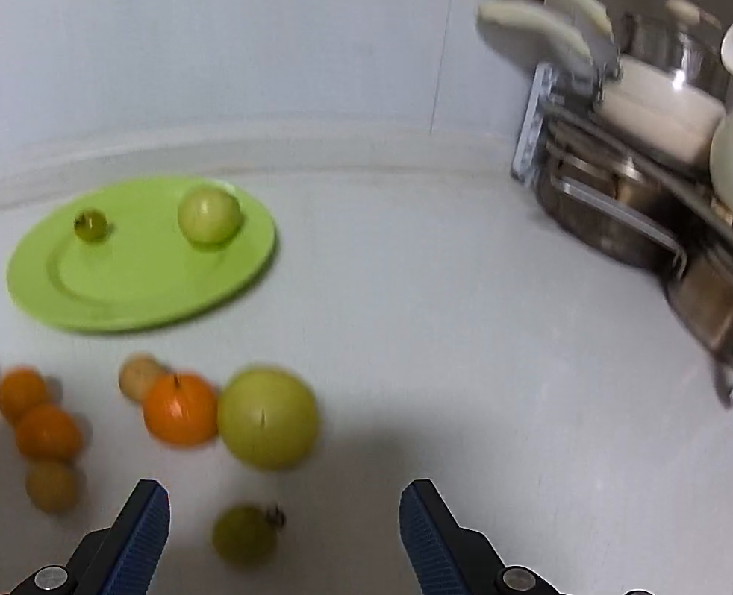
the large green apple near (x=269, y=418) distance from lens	0.193m
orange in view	yes
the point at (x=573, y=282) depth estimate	0.414m
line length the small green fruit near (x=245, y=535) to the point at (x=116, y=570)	0.112m
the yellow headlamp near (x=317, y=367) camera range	not visible
